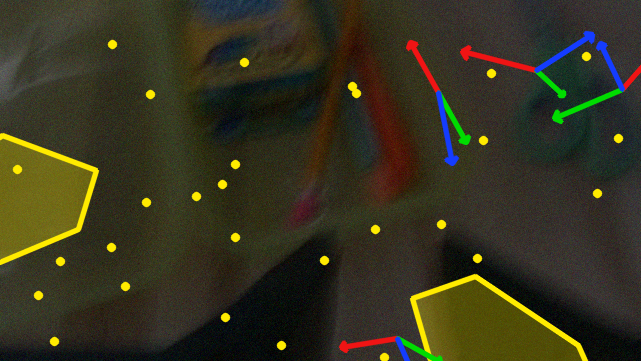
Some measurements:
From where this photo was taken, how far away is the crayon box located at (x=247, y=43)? 26.3 cm
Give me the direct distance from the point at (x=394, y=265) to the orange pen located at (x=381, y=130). 7.5 cm
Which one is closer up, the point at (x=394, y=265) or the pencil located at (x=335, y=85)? The point at (x=394, y=265)
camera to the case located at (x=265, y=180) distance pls 25.3 cm
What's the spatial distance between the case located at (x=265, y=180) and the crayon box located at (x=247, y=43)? 7.8 cm
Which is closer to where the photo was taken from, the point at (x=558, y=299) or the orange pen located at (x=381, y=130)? The point at (x=558, y=299)
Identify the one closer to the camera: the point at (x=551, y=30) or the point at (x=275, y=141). The point at (x=275, y=141)
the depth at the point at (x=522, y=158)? 26.1 cm
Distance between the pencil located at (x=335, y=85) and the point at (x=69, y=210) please 15.5 cm
